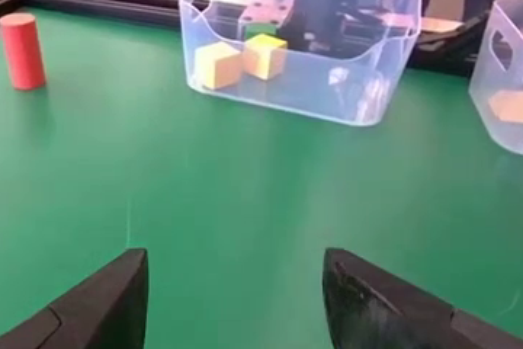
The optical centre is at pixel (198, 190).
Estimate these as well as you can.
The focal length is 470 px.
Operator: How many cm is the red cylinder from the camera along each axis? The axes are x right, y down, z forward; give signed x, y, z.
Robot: -15.1, -14.0, 39.5
